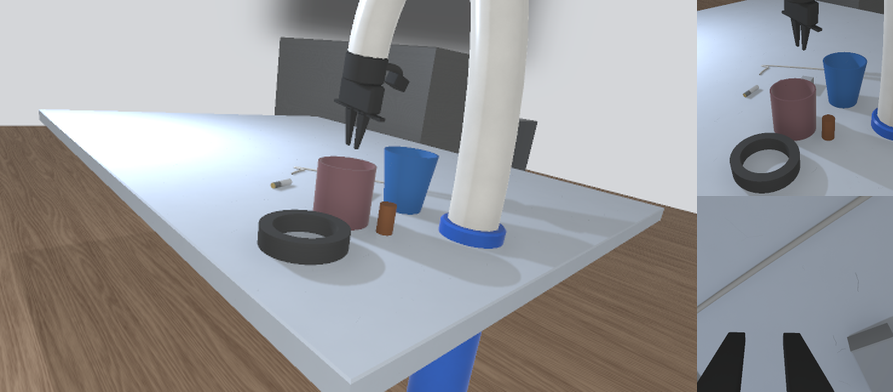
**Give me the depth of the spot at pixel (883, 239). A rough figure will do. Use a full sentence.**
The picture puts the spot at pixel (883, 239) at a depth of 18 cm.

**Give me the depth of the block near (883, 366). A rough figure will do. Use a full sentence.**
The picture puts the block near (883, 366) at a depth of 19 cm.

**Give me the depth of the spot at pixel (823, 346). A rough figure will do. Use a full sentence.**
The picture puts the spot at pixel (823, 346) at a depth of 21 cm.

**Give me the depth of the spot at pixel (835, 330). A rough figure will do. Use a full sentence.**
The picture puts the spot at pixel (835, 330) at a depth of 20 cm.

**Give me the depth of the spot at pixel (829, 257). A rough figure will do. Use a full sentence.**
The picture puts the spot at pixel (829, 257) at a depth of 18 cm.

